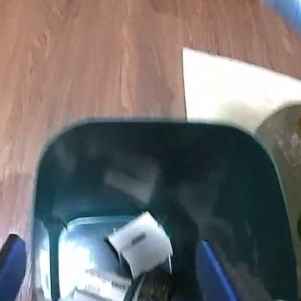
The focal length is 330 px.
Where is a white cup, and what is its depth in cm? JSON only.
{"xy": [139, 241], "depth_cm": 47.6}
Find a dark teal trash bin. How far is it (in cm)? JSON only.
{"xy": [266, 189], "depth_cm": 29.7}
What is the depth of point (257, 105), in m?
0.68
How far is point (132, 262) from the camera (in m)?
0.46
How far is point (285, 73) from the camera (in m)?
0.75
